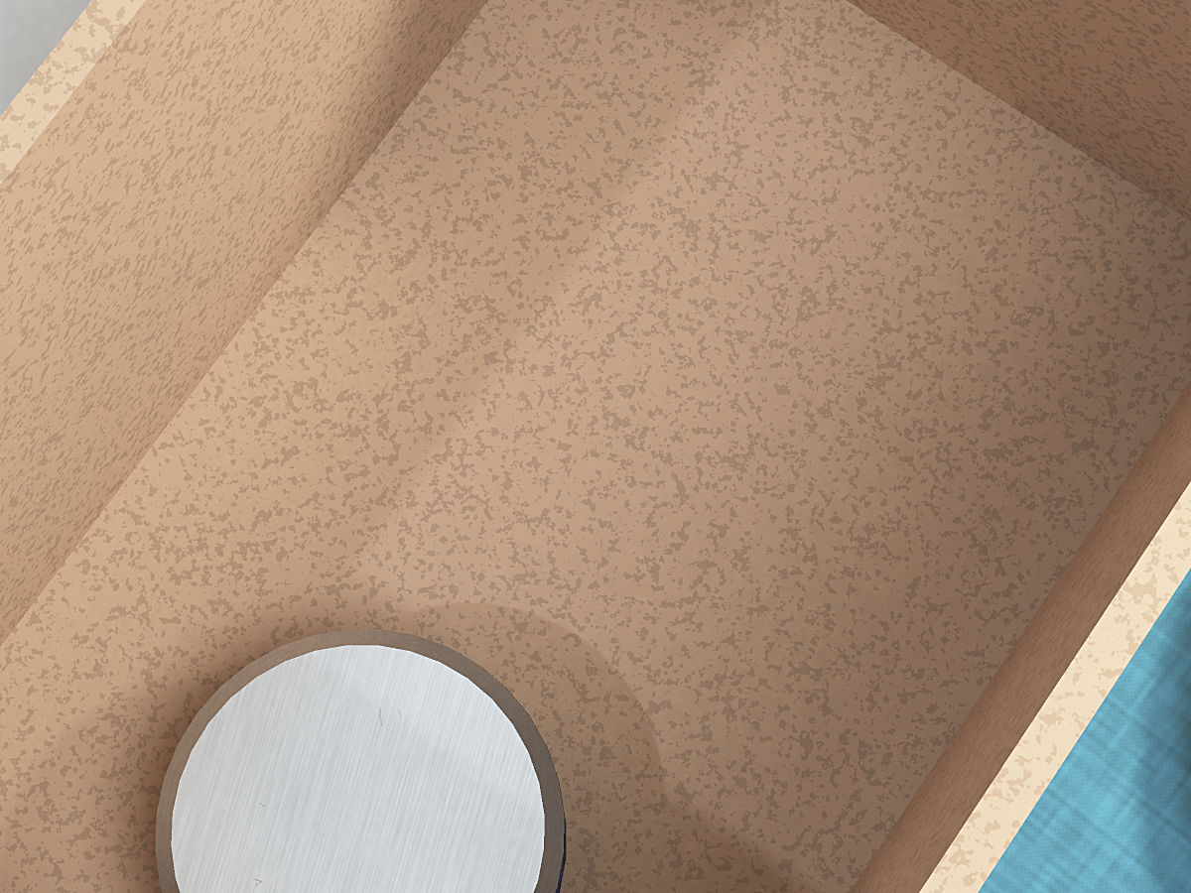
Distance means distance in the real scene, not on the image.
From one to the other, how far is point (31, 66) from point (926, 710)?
0.845 feet

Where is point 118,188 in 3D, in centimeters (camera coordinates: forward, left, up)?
(45.8, 8.7, 4.7)

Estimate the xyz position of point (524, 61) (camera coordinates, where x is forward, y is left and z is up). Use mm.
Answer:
(593, 17, 91)

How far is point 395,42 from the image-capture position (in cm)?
55.2

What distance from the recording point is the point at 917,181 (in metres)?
0.586

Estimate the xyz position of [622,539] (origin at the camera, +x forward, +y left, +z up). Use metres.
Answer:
(0.568, -0.006, -0.021)

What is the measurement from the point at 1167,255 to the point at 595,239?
13.2 centimetres

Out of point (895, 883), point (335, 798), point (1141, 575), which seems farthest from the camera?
point (335, 798)

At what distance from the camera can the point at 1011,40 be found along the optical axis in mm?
559

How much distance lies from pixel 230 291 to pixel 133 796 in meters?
0.113

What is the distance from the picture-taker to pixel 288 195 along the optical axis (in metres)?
0.550

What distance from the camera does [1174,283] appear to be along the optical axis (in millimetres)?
580

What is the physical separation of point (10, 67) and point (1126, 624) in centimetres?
32.2

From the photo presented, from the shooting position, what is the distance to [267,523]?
0.569 m

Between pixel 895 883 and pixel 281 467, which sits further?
pixel 281 467

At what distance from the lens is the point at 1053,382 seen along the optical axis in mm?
575

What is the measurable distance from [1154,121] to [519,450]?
158 millimetres

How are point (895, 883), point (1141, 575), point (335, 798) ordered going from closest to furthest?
point (1141, 575), point (895, 883), point (335, 798)

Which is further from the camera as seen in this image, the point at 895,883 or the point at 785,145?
the point at 785,145

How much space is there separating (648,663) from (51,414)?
0.145 m

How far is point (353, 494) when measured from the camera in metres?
0.570

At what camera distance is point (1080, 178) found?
0.586 meters

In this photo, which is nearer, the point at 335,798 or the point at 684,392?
the point at 335,798
